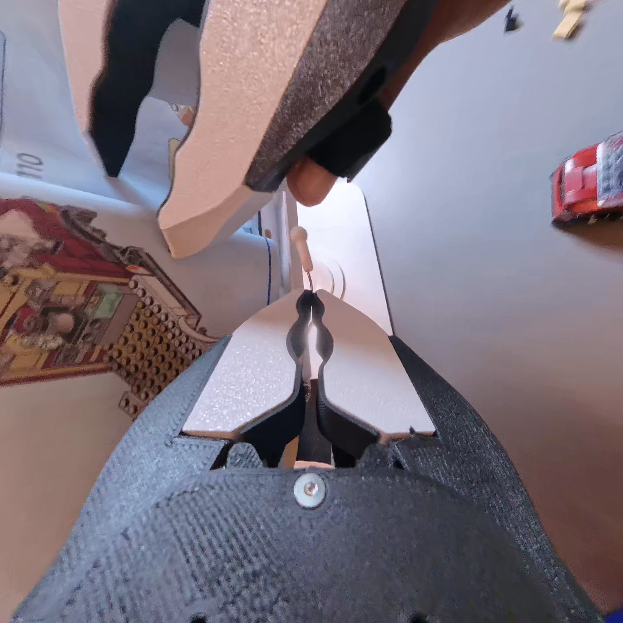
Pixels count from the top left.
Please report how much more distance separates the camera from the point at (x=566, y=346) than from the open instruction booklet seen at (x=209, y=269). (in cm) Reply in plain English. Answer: The gap is 10.6 centimeters.
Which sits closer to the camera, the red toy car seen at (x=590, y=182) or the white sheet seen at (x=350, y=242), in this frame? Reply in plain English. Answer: The red toy car, I think.
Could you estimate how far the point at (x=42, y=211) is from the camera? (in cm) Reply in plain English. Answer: Close to 8.4 centimeters.
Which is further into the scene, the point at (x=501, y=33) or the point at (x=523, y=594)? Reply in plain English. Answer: The point at (x=501, y=33), I'd say.
